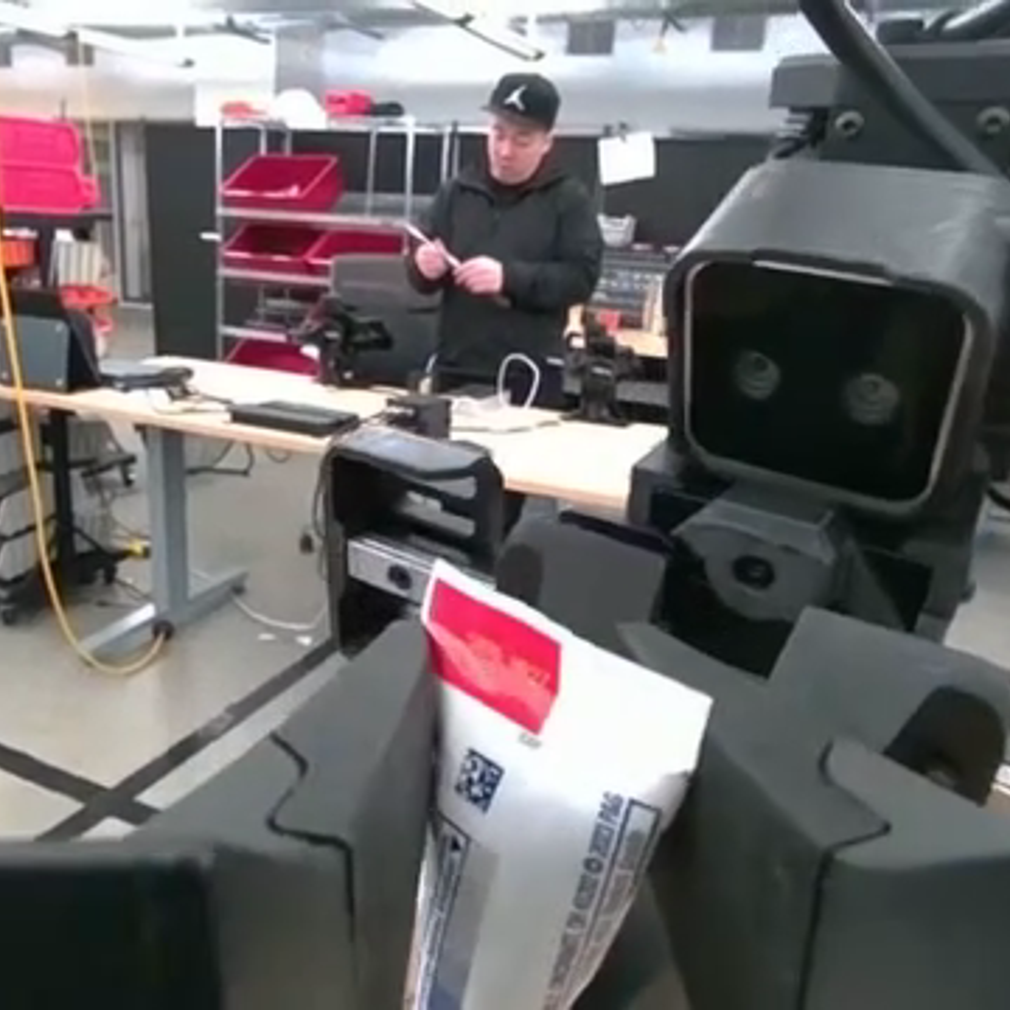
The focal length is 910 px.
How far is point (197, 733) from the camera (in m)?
2.318
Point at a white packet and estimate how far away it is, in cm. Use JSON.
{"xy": [570, 730], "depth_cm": 8.1}
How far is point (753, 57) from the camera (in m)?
4.875
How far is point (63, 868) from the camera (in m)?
0.035
